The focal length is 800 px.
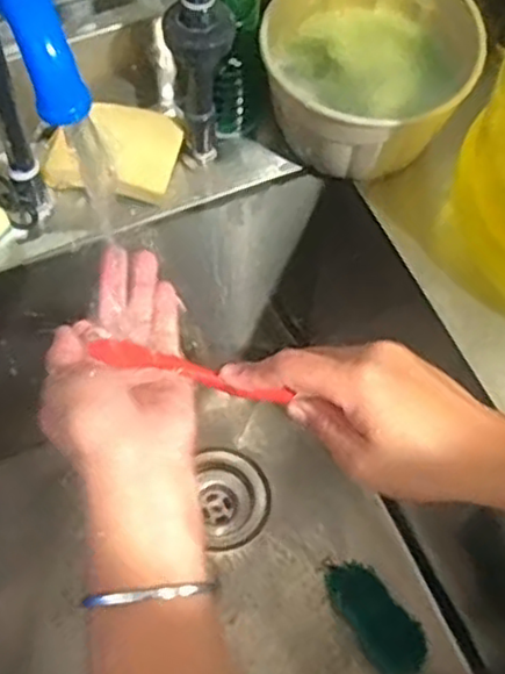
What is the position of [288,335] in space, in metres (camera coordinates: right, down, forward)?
(0.045, -0.002, 1.018)

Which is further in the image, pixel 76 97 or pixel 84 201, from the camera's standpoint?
pixel 84 201

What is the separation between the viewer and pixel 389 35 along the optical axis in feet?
2.206

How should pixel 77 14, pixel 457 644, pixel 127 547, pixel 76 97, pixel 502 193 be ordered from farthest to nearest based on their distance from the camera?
1. pixel 457 644
2. pixel 77 14
3. pixel 502 193
4. pixel 127 547
5. pixel 76 97

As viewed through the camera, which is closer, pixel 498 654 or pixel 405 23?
pixel 405 23

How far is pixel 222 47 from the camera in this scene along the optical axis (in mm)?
568

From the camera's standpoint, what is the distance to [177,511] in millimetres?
372

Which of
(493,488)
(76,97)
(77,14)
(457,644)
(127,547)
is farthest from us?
(457,644)

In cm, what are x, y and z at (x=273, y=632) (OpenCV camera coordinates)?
(2.1, 31.2, 85.6)

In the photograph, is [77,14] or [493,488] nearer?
[493,488]

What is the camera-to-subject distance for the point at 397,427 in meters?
0.401

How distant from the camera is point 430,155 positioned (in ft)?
2.295

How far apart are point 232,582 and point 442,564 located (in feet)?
0.726

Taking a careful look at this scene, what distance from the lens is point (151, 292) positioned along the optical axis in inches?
17.91

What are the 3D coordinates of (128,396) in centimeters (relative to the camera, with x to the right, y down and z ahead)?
(-6.3, 3.0, 40.3)

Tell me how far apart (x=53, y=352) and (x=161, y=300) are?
7.0cm

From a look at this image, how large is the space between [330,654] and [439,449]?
53.0 cm

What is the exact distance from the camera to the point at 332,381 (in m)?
0.406

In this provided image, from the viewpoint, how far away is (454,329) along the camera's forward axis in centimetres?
62.1

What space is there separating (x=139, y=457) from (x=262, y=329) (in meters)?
0.657

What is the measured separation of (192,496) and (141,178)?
0.352 m

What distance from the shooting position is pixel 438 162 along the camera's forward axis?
701 millimetres

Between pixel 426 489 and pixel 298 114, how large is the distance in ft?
1.067
